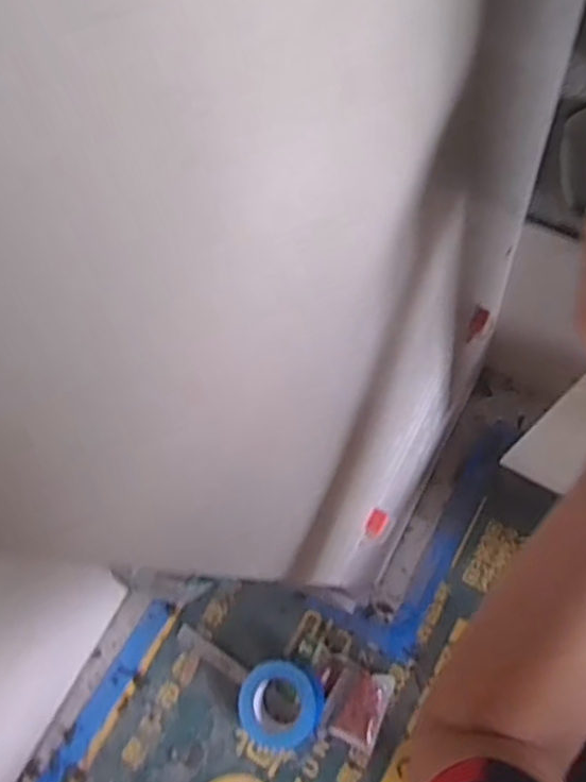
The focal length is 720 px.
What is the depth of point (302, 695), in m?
1.156
